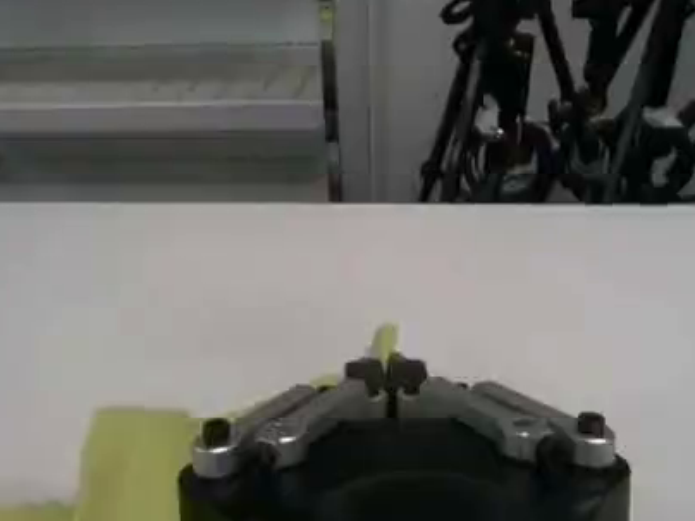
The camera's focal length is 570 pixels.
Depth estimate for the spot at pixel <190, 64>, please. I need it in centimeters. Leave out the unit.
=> 102
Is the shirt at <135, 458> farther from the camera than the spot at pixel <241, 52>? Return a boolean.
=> False
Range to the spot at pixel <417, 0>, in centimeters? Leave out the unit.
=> 119
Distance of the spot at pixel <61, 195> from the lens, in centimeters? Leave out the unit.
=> 132
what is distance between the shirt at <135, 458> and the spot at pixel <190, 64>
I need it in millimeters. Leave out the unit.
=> 935
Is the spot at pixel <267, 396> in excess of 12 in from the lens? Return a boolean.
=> False
